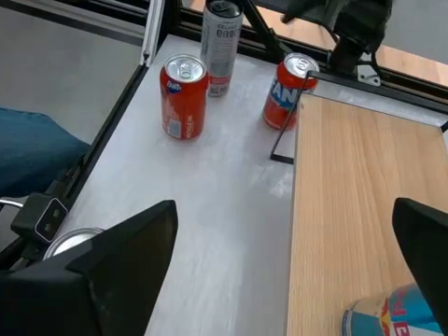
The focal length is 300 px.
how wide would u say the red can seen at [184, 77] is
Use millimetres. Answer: approx. 57 mm
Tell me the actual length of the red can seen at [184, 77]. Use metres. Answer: approx. 0.123 m
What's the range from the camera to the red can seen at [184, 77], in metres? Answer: approx. 0.382 m
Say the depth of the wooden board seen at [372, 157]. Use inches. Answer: approx. 13.7 in
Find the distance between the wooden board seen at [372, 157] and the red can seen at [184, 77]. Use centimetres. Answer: approx. 24.9 cm
